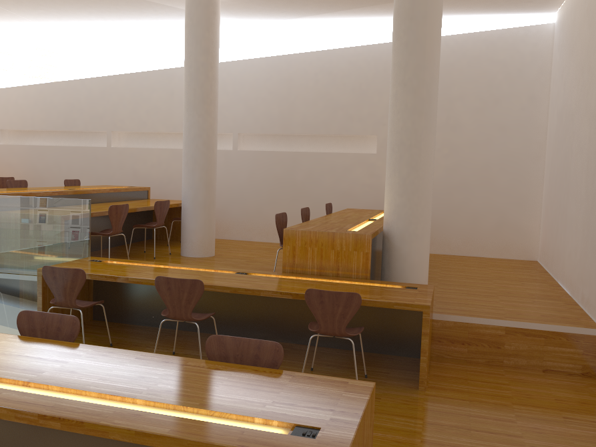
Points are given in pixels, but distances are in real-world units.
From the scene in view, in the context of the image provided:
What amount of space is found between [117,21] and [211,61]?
2.69 m

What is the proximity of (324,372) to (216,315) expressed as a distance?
1.30 meters

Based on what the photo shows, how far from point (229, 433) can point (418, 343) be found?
10.2 ft

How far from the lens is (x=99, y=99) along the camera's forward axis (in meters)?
9.55

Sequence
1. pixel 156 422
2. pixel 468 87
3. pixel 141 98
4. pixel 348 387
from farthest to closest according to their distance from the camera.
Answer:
1. pixel 141 98
2. pixel 468 87
3. pixel 348 387
4. pixel 156 422

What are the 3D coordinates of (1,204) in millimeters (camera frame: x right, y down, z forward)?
(-2922, -184, 5741)

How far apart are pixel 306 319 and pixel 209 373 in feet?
8.38

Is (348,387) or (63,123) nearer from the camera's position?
(348,387)

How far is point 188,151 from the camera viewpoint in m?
7.18

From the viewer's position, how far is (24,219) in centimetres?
571

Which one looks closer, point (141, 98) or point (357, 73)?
point (357, 73)

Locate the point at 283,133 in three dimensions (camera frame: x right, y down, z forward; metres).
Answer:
(-0.21, -1.34, 8.81)

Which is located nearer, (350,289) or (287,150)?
(350,289)

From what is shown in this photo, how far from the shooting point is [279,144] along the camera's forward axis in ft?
29.8

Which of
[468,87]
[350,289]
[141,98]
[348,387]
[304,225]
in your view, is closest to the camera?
[348,387]

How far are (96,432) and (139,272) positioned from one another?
290 cm

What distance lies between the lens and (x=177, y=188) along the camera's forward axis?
9328 mm

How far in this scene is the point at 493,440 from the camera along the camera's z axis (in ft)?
11.2

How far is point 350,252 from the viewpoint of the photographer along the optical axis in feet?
16.3

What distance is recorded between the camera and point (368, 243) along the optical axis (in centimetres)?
494

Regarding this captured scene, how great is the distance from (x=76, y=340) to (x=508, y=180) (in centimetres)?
586

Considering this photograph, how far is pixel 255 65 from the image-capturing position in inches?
348

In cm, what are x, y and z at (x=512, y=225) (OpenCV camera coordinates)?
(291, 3, 810)
